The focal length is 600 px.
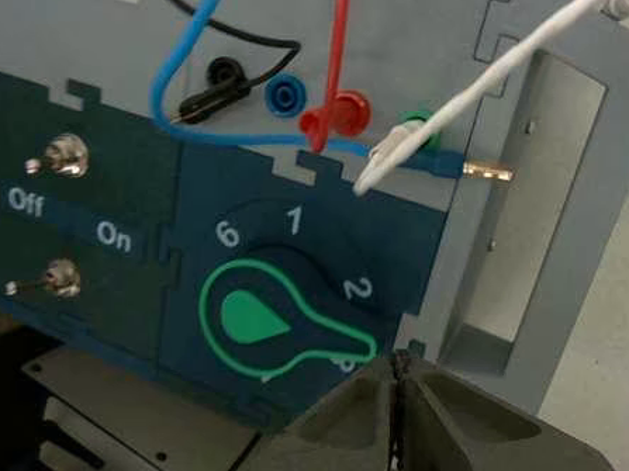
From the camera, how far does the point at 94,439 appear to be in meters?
0.467

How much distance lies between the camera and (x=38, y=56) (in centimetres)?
23.8

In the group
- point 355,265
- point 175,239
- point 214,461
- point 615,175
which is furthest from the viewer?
point 214,461

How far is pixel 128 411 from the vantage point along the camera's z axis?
49.4 cm

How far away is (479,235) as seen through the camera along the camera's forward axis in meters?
0.186

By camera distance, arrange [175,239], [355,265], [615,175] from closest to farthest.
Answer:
1. [615,175]
2. [355,265]
3. [175,239]

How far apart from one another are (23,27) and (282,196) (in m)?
0.122

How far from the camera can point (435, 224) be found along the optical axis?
18.8cm

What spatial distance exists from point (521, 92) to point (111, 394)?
0.435 m

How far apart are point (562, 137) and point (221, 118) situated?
0.141 meters

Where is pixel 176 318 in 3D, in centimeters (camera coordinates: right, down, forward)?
(-5.4, 3.3, 24.1)

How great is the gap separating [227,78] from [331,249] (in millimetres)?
67

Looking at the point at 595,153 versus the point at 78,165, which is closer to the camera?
the point at 595,153

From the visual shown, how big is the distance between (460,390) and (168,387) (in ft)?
0.568

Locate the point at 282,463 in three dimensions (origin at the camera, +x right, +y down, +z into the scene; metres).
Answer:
(-0.004, 0.031, 0.081)

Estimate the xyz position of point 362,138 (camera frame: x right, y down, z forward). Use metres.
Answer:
(0.015, -0.030, 0.189)

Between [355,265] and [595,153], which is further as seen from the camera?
[355,265]

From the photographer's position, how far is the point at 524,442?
0.085 meters

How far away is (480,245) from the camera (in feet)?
0.632

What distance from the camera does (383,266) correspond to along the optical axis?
0.198m

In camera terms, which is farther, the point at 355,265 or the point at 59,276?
the point at 59,276

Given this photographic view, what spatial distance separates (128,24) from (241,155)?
0.202 ft

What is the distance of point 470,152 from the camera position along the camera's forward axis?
177 millimetres
